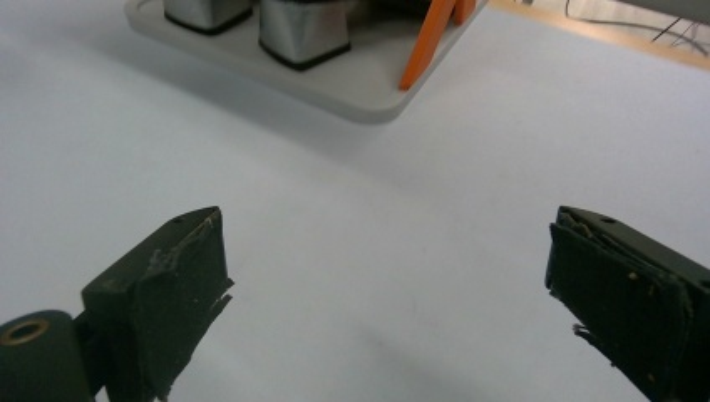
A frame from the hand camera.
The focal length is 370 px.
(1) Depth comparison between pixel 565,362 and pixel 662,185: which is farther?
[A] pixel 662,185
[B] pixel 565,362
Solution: A
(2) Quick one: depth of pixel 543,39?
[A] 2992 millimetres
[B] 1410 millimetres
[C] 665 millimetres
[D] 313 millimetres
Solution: D
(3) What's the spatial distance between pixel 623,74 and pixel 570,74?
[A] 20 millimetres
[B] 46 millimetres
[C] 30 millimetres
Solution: B
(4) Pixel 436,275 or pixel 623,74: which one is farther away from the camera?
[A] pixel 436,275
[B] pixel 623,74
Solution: B
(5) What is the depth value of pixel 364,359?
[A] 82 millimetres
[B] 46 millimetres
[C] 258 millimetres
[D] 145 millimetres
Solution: D
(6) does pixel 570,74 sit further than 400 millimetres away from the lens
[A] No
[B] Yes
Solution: A
